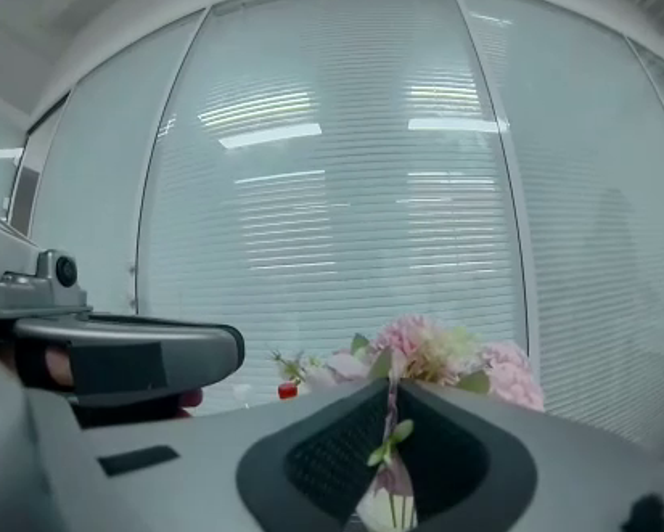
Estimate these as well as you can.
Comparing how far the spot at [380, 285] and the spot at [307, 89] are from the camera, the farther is the spot at [307, 89].
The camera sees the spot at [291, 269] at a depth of 60.7 cm.
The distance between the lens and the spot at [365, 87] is 61.6 cm.
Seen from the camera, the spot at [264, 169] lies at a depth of 64.6 cm.
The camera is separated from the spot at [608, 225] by 42.9 cm.
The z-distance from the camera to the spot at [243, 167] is 66.0 cm.
